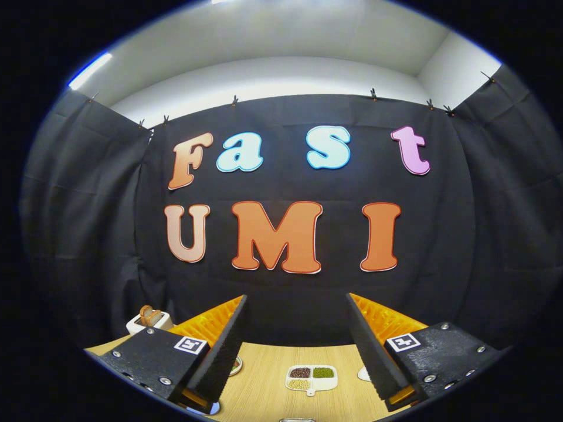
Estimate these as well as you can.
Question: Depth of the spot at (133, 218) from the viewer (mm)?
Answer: 885 millimeters

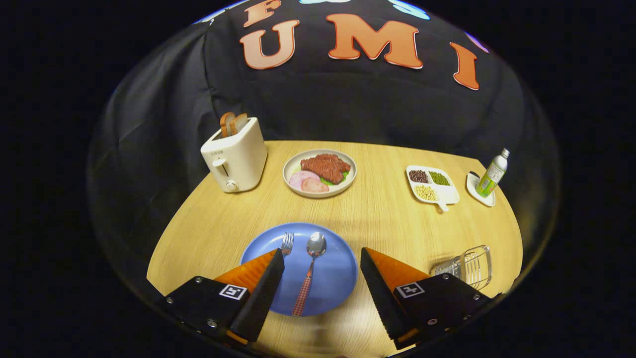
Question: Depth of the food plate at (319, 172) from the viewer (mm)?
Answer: 438 millimeters

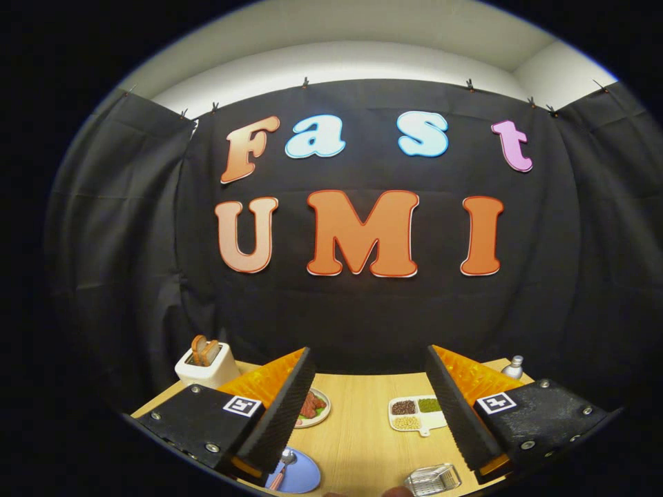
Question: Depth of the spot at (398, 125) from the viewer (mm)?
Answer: 679 millimeters

